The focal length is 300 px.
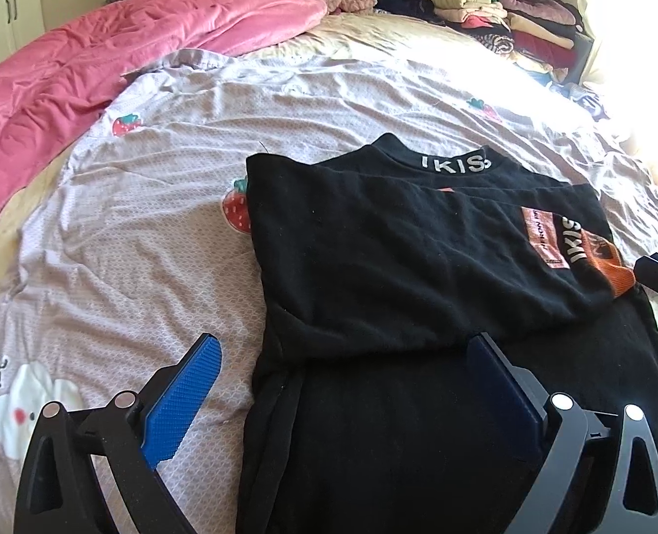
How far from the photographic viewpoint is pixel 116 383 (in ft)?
0.503

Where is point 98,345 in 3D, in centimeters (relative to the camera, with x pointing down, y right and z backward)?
(5.8, -16.7, -16.7)

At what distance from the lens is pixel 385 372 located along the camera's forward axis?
16.4 centimetres

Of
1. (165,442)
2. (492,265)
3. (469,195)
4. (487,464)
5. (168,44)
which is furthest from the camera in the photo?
(168,44)

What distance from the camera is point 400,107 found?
373 millimetres

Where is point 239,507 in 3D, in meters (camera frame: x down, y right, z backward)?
(0.123, -0.047, -0.114)

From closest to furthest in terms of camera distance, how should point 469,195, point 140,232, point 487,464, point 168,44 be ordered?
point 487,464 → point 140,232 → point 469,195 → point 168,44

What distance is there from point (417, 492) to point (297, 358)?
4.01 inches

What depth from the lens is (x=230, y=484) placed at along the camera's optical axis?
0.124 metres

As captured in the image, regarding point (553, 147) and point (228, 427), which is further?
point (553, 147)

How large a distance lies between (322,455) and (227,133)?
0.333m

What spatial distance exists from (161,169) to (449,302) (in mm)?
301

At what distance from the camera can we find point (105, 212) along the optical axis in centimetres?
23.8

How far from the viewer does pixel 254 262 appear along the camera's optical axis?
21.6 centimetres

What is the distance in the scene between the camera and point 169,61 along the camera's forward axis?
448 mm

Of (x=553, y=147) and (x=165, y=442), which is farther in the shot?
(x=553, y=147)

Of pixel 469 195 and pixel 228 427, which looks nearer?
pixel 228 427

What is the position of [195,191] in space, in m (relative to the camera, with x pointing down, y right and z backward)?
(-0.069, -0.124, -0.255)

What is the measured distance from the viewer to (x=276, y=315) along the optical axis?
174mm

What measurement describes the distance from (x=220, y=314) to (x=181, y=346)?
0.113ft

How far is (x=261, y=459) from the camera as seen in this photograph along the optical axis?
128mm

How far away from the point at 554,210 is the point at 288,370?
302 mm

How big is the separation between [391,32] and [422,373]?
114.7cm
